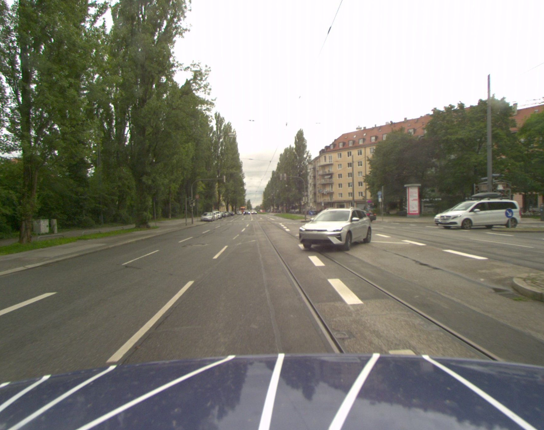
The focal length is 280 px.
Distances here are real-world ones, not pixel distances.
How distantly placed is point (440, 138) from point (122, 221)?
1681 inches

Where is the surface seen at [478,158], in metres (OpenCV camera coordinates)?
(24.97, -6.80, 32.92)

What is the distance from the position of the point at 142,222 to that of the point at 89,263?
1517 cm

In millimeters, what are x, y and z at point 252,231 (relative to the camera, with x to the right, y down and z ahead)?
(-1325, 1235, 20435)

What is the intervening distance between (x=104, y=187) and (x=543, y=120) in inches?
2046

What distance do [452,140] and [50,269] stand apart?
137 ft

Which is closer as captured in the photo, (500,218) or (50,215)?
(500,218)

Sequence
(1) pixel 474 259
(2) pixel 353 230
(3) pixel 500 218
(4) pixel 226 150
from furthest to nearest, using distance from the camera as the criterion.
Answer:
(4) pixel 226 150, (3) pixel 500 218, (2) pixel 353 230, (1) pixel 474 259

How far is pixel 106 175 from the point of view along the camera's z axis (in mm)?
32399

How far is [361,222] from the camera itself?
37.6ft

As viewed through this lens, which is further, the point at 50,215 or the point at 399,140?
the point at 399,140

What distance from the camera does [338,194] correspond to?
260ft

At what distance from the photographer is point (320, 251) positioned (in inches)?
410

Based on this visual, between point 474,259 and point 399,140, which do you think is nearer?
point 474,259

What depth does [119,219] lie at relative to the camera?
32396 millimetres

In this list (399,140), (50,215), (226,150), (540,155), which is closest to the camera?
(50,215)

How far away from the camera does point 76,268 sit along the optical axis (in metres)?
9.59

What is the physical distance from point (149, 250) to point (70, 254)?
128 inches

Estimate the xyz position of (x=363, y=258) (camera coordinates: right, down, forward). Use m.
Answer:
(2.96, 1.39, 8.90)

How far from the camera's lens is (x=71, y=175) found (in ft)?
85.6

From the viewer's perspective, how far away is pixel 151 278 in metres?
7.25

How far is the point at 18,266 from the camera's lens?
9920mm

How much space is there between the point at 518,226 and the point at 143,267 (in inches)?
856
